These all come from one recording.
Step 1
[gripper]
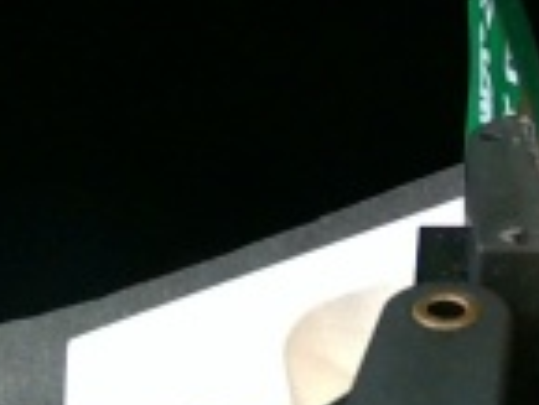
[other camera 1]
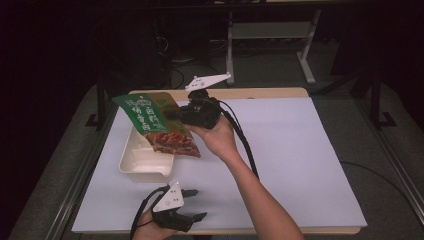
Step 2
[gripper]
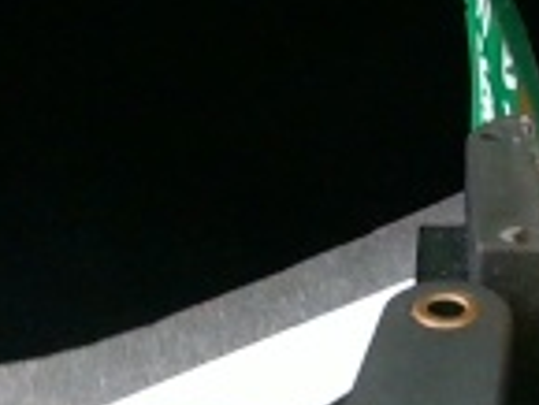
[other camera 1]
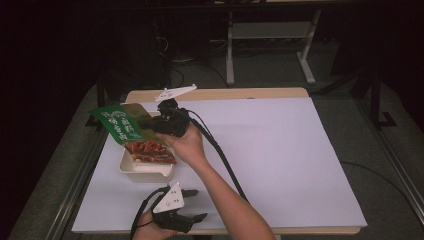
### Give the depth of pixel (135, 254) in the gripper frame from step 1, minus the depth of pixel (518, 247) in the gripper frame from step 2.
1.174m

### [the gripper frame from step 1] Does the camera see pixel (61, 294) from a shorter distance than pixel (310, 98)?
no

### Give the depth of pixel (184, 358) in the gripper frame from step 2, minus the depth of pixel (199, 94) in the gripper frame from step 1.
0.228m

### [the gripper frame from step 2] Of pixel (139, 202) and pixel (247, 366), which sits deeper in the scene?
pixel (139, 202)

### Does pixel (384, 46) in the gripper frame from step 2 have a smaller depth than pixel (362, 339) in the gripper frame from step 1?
no

